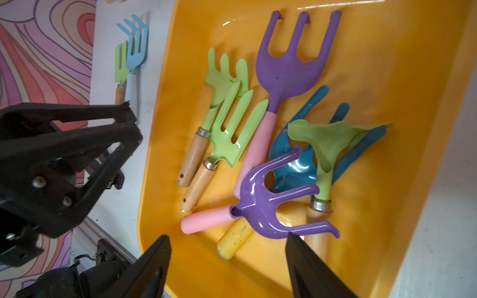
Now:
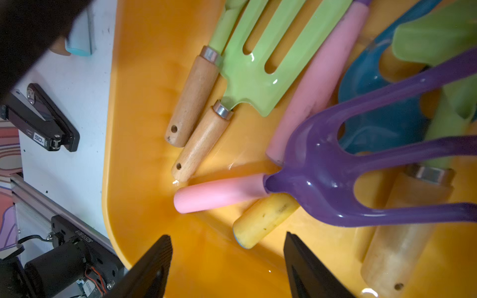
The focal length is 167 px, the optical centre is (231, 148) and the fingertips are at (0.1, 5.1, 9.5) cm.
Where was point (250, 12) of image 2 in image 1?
[223, 109]
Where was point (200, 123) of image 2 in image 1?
[197, 172]
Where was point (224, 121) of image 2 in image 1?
[210, 170]
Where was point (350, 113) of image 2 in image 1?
[269, 168]
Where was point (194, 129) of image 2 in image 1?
[193, 175]
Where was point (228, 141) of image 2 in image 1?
[215, 183]
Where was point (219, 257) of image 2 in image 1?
[210, 269]
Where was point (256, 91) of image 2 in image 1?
[228, 152]
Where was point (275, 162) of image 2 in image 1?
[236, 197]
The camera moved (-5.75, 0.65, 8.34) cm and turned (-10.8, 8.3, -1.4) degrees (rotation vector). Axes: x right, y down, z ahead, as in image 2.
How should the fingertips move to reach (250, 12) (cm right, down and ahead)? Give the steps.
Match in image 1: (223, 109)
Lens distortion: small
Without the rotation = (223, 109) rotated by (10.8, -8.3, 1.4) degrees = (198, 72)
Disparity in y = 72 - 12 = 60 px
Pixels from centre = 72 - 148 = -76 px
Depth = (focal length * move down - pixels from centre * move ahead) / disparity = (167 * 0.65 - (-76) * 8.34) / 60 = (108.55 - (-633.84)) / 60 = 742.39 / 60 = 12.4 cm
Right of the camera ~ 1.4 cm
Down from the camera ~ -9.4 cm
From the fingertips = (right, down, depth) - fingertips = (1.4, -9.4, 12.4) - (0.1, 5.1, 9.5) = (1.3, -14.5, 2.9) cm
Would closing now pinch that exact spot? no
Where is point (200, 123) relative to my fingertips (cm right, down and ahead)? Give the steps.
Match in image 1: (197, 172)
Lens distortion: small
Without the rotation = (197, 172) rotated by (10.8, -8.3, 1.4) degrees = (171, 139)
Disparity in x = 171 - 200 = -29 px
Pixels from centre = 171 - 231 = -60 px
Depth = (focal length * move right - pixels from centre * move ahead) / disparity = (167 * (-5.75) - (-60) * 8.34) / (-29) = (-960.25 - (-500.4)) / (-29) = -459.85 / (-29) = 15.9 cm
Right of the camera = (x - centre x) * depth / focal length = (200 - 231) * 15.9 / 167 = -3.0 cm
Down from the camera = (y - centre y) * depth / focal length = (123 - 148) * 15.9 / 167 = -2.4 cm
From the fingertips = (right, down, depth) - fingertips = (-3.0, -2.4, 15.9) - (0.1, 5.1, 9.5) = (-3.1, -7.5, 6.4) cm
Would closing now pinch that exact spot? no
